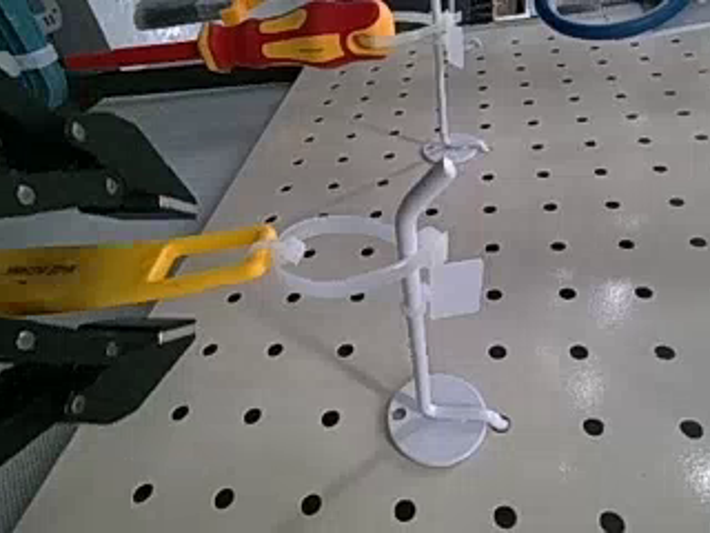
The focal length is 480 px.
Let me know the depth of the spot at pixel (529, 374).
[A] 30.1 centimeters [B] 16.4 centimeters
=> [B] 16.4 centimeters
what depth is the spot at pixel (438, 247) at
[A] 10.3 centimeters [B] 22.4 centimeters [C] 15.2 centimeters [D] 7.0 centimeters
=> [A] 10.3 centimeters
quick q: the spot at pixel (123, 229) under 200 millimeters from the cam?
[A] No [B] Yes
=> [A] No
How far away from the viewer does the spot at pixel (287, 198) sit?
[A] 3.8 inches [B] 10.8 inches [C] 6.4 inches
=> [B] 10.8 inches
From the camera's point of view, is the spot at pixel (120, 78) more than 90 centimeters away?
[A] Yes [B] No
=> [B] No
